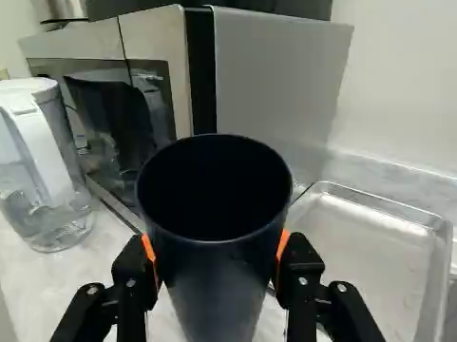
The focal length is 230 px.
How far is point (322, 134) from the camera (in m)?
0.431
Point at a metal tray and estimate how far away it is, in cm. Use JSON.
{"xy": [368, 271], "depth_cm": 33.4}
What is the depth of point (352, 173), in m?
0.498
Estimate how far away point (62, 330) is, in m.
0.099
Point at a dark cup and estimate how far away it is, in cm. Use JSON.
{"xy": [220, 299], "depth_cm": 11.1}
